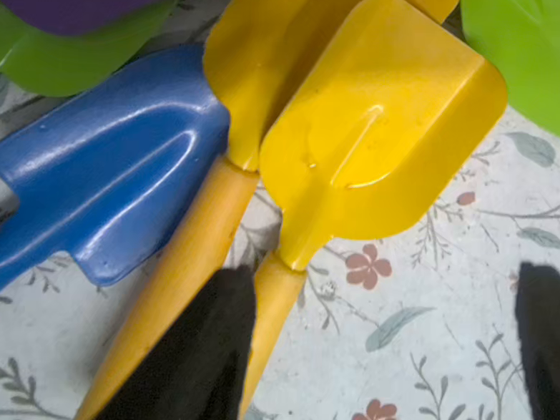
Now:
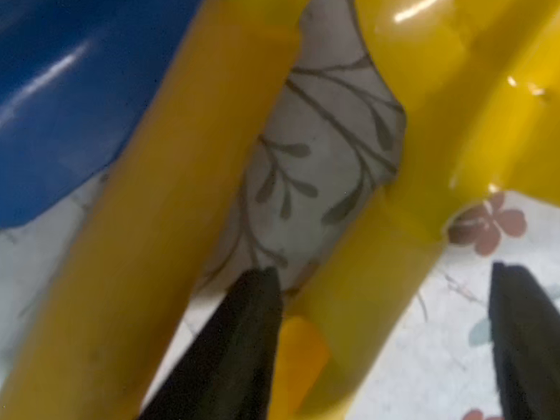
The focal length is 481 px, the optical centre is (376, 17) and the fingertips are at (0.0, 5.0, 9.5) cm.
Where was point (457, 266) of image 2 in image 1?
[354, 297]
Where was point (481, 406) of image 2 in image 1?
[378, 396]
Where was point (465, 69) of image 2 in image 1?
[312, 181]
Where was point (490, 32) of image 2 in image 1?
[323, 162]
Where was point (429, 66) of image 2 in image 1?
[294, 181]
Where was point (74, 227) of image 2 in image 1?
[137, 286]
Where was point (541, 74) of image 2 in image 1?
[345, 178]
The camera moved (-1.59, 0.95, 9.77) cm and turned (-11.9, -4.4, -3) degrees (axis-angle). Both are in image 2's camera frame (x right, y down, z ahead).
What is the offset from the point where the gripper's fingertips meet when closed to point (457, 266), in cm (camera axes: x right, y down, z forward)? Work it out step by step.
Same point in image 1: (354, 297)
Lens distortion: small, but non-square pixels can throw off triangulation
Depth ≈ 10.7 cm
Right of the camera ≈ 1.8 cm
Down from the camera ≈ 5.2 cm
Offset = (right, down, depth) - fingertips = (1.8, 5.2, 10.7) - (0.0, 5.0, 9.5) = (1.8, 0.2, 1.2) cm
Between the fingers? maybe
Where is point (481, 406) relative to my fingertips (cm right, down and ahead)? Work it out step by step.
Same point in image 1: (378, 396)
Lens distortion: small
With the camera's turn undone = (378, 396) rotated by (11.9, 4.4, 3) degrees = (398, 256)
Parallax in y = 256 - 406 = -150 px
Pixels from centre = 256 - 17 = 239 px
Depth = (focal length × move down - pixels from centre × move ahead) / parallax = (481 × 0.95 - 239 × 9.77) / (-150) = (456.95 - 2335.03) / (-150) = -1878.08 / (-150) = 12.5 cm
Right of the camera ≈ 2.7 cm
Down from the camera ≈ 9.5 cm
Offset = (right, down, depth) - fingertips = (2.7, 9.5, 12.5) - (0.0, 5.0, 9.5) = (2.7, 4.5, 3.0) cm
Between the fingers? no
